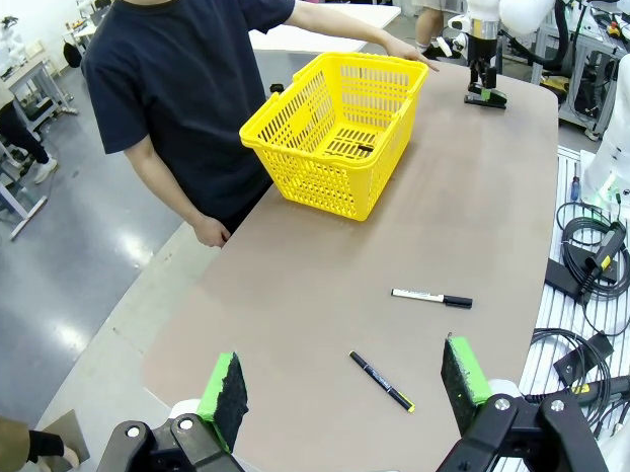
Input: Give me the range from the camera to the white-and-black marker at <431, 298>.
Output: 58.5 centimetres.
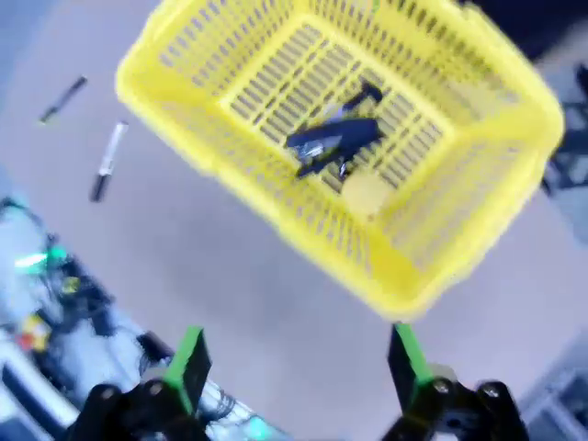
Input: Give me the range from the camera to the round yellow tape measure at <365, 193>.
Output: 43.0 centimetres.
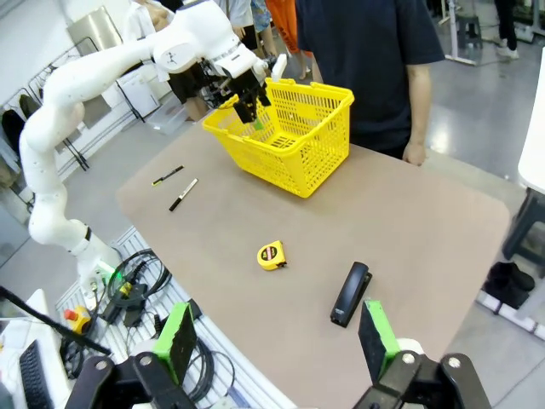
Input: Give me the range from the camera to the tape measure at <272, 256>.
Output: 66.5 centimetres.
